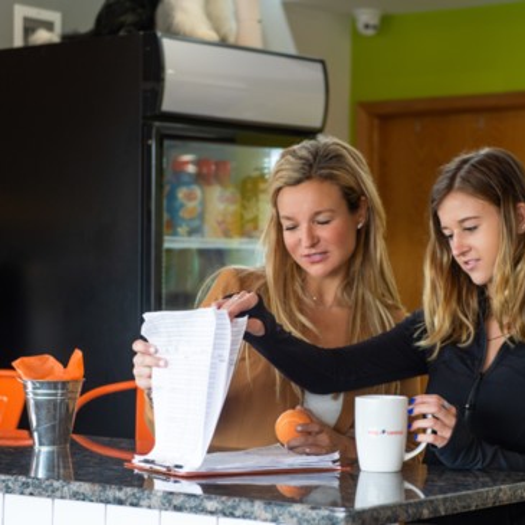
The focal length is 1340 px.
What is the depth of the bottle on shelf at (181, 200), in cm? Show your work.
Edges: (183, 154), (183, 236)
True size ≈ 27.1 cm
Size in the image = 236 - 154 = 82 px
Depth = focal length · true size / size in the image = 1340 · 27.1 / 82 = 442.9 cm
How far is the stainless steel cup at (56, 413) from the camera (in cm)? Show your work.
Edges: (52, 380), (52, 446)
True size ≈ 11.8 cm
Size in the image = 446 - 380 = 66 px
Depth = focal length · true size / size in the image = 1340 · 11.8 / 66 = 239.6 cm
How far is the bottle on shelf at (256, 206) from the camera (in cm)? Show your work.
Edges: (255, 169), (254, 238)
True size ≈ 23.6 cm
Size in the image = √((255 - 254)² + (238 - 169)²) = 69 px
Depth = focal length · true size / size in the image = 1340 · 23.6 / 69 = 458.3 cm
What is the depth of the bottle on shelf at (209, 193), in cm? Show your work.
Edges: (206, 158), (213, 237)
True size ≈ 26.7 cm
Size in the image = √((213 - 206)² + (237 - 158)²) = 79 px
Depth = focal length · true size / size in the image = 1340 · 26.7 / 79 = 452.9 cm
